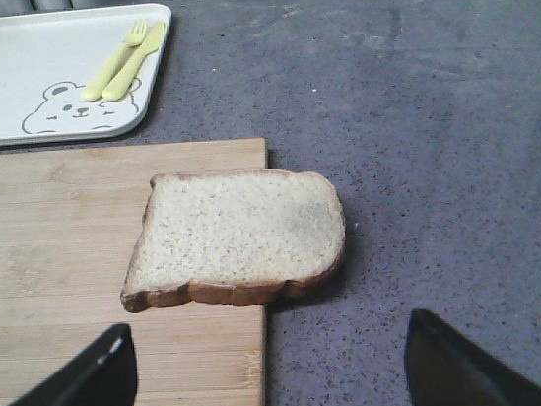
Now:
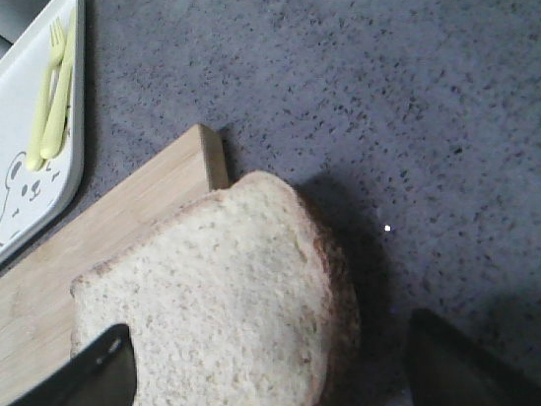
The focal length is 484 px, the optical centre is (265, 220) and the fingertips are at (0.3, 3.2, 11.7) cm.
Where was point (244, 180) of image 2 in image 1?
[306, 173]
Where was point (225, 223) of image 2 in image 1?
[287, 187]
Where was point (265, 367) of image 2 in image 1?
[298, 251]
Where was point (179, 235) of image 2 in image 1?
[254, 181]
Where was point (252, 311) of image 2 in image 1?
[296, 228]
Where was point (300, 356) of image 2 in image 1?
[319, 252]
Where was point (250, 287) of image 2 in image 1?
[297, 218]
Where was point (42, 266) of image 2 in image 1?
[95, 160]
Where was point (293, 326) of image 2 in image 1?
[319, 240]
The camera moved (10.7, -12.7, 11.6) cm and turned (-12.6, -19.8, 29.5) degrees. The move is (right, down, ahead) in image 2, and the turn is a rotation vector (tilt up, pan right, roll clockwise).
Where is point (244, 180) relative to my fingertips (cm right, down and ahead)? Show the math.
In image 1: (306, 173)
Lens distortion: small
Without the rotation = (306, 173) rotated by (12.6, 19.8, -29.5) degrees = (423, -7)
Shift in y = -7 − 180 = -187 px
Pixels from centre = -7 − 220 = -227 px
Depth = (focal length × move down − pixels from centre × move ahead) / shift = (484 × (-12.7) − (-227) × 11.6) / (-187) = (-6146.8 − (-2633.2)) / (-187) = -3513.6 / (-187) = 18.8 cm
Right of the camera = (x − centre x) × depth / focal length = (244 − 265) × 18.8 / 484 = -0.8 cm
Down from the camera = (y − centre y) × depth / focal length = (180 − 220) × 18.8 / 484 = -1.6 cm
From the fingertips = (right, down, depth) − fingertips = (-0.8, -1.6, 18.8) − (0.3, 3.2, 11.7) = (-1.1, -4.8, 7.1) cm
Between the fingers? no
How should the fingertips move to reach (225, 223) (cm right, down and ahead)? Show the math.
In image 1: (287, 187)
Lens distortion: small
Without the rotation = (287, 187) rotated by (12.6, 19.8, -29.5) degrees = (410, 21)
Shift in y = 21 − 223 = -202 px
Pixels from centre = 21 − 220 = -199 px
Depth = (focal length × move down − pixels from centre × move ahead) / shift = (484 × (-12.7) − (-199) × 11.6) / (-202) = (-6146.8 − (-2308.4)) / (-202) = -3838.4 / (-202) = 19.0 cm
Right of the camera = (x − centre x) × depth / focal length = (225 − 265) × 19.0 / 484 = -1.6 cm
Down from the camera = (y − centre y) × depth / focal length = (223 − 220) × 19.0 / 484 = 0.1 cm
From the fingertips = (right, down, depth) − fingertips = (-1.6, 0.1, 19.0) − (0.3, 3.2, 11.7) = (-1.9, -3.1, 7.3) cm
Between the fingers? no
